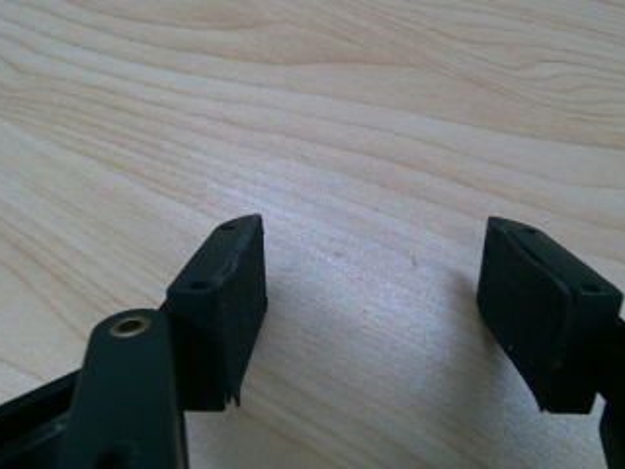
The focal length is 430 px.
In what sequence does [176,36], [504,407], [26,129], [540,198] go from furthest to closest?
[176,36] → [26,129] → [540,198] → [504,407]

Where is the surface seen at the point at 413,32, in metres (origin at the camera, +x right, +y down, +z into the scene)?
(0.038, -0.077, 0.158)

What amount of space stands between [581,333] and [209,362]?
0.193 feet

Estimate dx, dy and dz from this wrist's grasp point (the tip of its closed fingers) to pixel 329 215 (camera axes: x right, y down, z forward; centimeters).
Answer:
(-1.1, -1.2, 0.8)

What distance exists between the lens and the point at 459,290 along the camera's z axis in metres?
0.107

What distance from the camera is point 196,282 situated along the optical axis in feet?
0.224

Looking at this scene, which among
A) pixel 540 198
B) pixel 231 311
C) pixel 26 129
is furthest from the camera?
pixel 26 129

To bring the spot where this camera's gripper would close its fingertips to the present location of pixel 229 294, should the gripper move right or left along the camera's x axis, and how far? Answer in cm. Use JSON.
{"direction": "left", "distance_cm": 2.9}

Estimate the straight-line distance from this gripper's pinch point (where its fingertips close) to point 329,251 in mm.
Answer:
12

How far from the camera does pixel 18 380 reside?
0.335 feet

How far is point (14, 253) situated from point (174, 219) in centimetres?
4.3

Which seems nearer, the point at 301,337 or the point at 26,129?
the point at 301,337

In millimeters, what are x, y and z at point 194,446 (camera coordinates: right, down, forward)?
(-25, 46, 93)

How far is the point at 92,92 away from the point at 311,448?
0.436ft

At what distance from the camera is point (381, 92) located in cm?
14.3

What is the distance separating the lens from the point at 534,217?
0.116 meters

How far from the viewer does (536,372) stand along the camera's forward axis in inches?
2.80

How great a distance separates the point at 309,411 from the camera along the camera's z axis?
95 mm

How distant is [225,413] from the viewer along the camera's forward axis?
0.096m

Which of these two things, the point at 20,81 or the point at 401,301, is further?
the point at 20,81

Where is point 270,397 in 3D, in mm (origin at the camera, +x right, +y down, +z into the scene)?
(-9, 37, 97)

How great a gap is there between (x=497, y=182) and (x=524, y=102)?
37 mm

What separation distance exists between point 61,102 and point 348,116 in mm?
96

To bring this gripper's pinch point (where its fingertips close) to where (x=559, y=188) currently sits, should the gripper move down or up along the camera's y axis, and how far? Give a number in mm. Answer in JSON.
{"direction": "up", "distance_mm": 20}

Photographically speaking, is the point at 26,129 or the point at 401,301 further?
the point at 26,129

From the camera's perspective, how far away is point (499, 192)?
0.121 meters

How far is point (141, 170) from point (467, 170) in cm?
9.8
